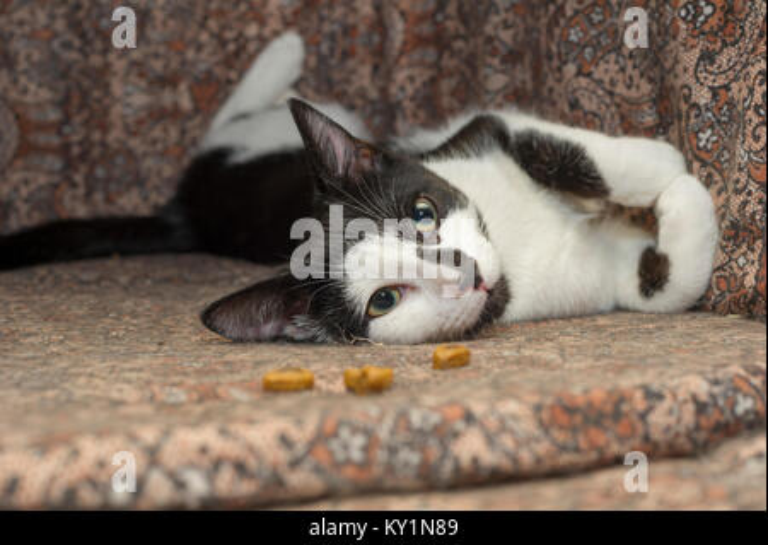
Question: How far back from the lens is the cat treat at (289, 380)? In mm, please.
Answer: 382 mm

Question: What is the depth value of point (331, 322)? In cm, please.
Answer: 47.8 cm

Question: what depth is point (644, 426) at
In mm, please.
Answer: 356 mm

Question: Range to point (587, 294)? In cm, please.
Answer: 50.1 cm

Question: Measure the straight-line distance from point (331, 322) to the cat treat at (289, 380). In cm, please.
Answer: 9.7 cm

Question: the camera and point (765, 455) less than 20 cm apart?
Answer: No

